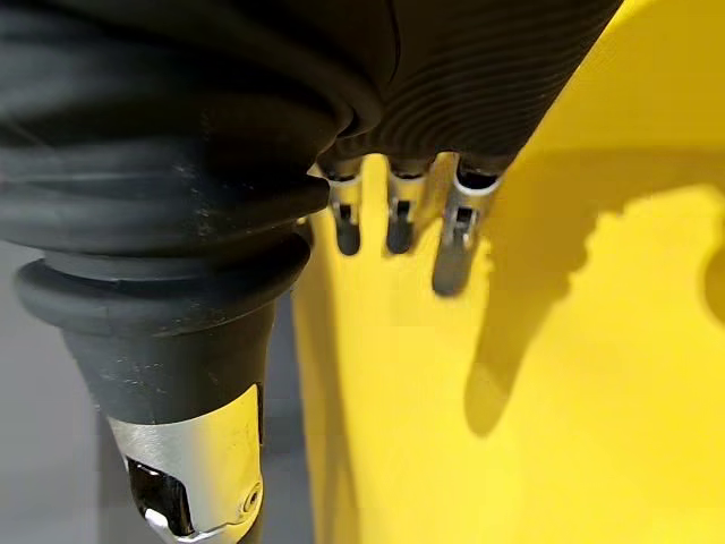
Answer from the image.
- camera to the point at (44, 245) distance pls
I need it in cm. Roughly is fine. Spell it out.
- Five centimetres.
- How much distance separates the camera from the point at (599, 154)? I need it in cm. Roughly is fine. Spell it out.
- Ten centimetres.
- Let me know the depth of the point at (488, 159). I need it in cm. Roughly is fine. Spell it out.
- Nine centimetres.
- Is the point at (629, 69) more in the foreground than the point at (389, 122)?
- No.
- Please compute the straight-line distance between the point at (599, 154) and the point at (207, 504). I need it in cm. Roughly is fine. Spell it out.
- Fourteen centimetres.
